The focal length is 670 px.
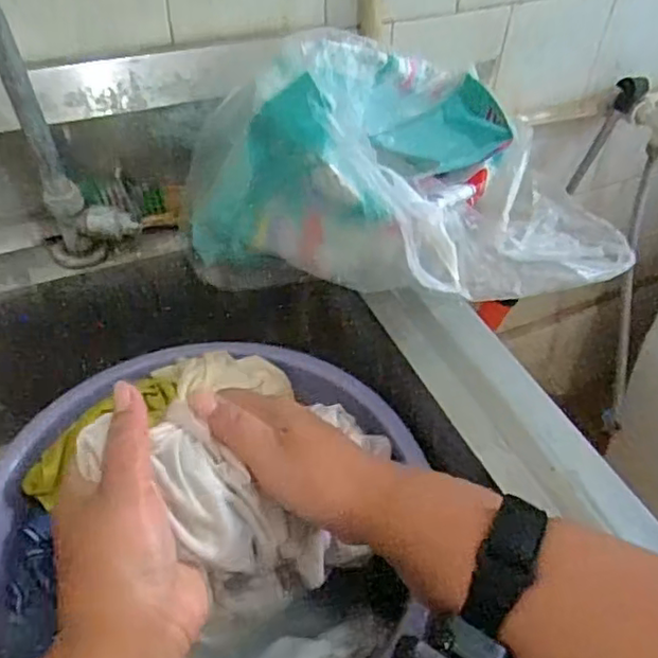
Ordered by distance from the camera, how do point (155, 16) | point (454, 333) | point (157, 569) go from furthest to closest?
point (155, 16), point (454, 333), point (157, 569)

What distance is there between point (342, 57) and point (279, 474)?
322mm

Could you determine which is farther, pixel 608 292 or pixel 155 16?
pixel 608 292

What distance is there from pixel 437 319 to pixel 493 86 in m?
0.38

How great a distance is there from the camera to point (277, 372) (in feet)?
1.90

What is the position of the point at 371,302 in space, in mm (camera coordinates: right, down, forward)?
(35, -22, 548)

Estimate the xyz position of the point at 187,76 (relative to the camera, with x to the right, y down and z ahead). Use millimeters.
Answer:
(-124, -220, 583)

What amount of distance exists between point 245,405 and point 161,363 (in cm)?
23.5

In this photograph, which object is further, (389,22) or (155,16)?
(389,22)

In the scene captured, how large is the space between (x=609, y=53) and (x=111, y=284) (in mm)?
650

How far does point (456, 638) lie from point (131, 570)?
0.517 ft

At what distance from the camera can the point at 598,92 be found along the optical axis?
2.702 feet

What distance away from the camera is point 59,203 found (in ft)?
1.73

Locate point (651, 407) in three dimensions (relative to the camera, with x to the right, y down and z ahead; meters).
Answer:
(0.529, 0.129, 1.093)

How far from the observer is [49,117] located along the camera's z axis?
538 mm

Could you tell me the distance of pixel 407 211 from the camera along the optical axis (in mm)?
484

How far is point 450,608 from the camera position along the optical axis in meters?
0.33

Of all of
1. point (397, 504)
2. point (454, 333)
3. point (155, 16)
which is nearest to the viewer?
point (397, 504)

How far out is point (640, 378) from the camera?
3.592 feet

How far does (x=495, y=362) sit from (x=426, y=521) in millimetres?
191

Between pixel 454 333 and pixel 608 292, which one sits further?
pixel 608 292

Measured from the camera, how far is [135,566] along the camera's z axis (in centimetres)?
29.9

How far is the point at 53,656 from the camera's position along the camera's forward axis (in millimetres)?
283
